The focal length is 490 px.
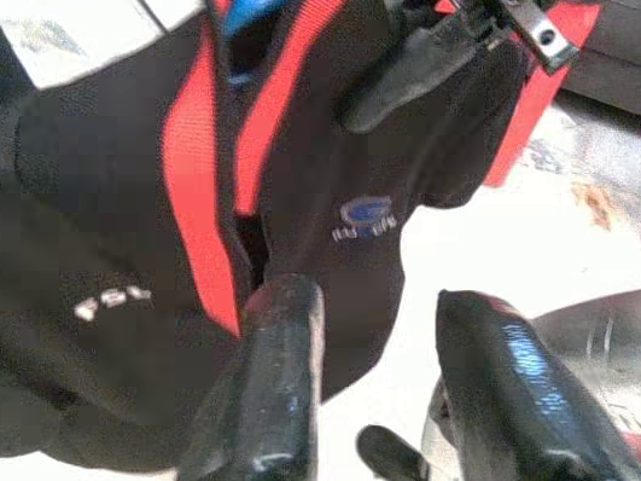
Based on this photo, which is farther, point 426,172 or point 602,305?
point 426,172

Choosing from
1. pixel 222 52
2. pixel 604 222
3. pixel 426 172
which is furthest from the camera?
pixel 604 222

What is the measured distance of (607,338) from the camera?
294 mm

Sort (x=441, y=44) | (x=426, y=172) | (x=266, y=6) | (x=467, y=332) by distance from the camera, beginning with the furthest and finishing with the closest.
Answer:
(x=426, y=172) → (x=441, y=44) → (x=266, y=6) → (x=467, y=332)

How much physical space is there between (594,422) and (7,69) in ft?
1.84

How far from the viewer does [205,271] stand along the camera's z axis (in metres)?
0.22

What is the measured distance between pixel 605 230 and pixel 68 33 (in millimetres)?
1356

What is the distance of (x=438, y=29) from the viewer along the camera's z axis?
0.21 m

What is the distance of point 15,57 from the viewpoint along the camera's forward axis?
47.2 centimetres

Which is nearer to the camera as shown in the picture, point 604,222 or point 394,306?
point 394,306

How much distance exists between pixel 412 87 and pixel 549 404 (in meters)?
0.19

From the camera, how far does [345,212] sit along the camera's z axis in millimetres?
348

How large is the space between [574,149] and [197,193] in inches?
52.03

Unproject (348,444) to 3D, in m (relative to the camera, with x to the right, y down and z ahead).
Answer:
(0.047, 0.341, 0.805)

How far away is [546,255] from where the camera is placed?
106.4cm

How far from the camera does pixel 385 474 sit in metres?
0.79

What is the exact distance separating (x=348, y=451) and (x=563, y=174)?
2.844 feet

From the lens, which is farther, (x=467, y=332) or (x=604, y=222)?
(x=604, y=222)

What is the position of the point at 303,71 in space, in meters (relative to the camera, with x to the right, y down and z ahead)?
(-0.006, -0.067, 0.195)

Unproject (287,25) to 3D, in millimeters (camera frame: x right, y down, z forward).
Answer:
(-11, -75, 174)

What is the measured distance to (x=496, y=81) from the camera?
0.32m

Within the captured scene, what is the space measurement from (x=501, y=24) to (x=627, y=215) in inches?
46.66

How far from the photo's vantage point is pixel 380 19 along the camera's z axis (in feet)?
0.66
